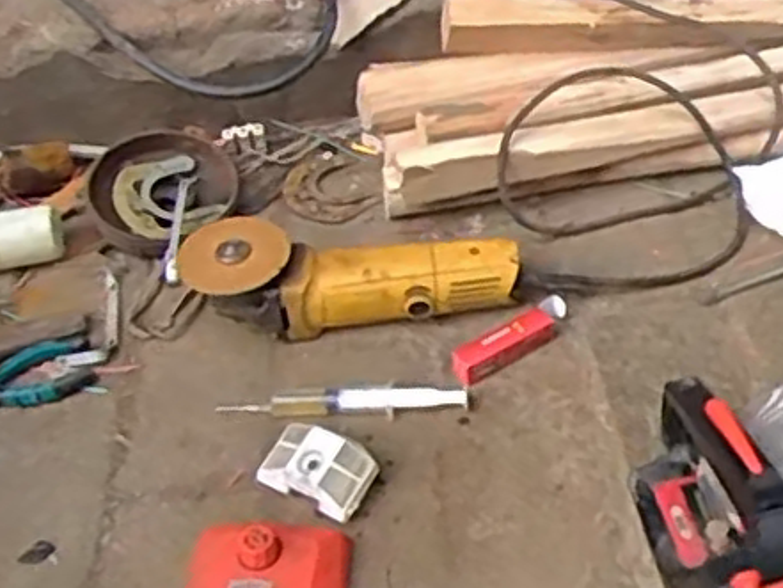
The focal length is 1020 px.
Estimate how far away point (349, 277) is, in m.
0.820
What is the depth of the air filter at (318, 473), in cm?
74.1
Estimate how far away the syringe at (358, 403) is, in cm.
79.9
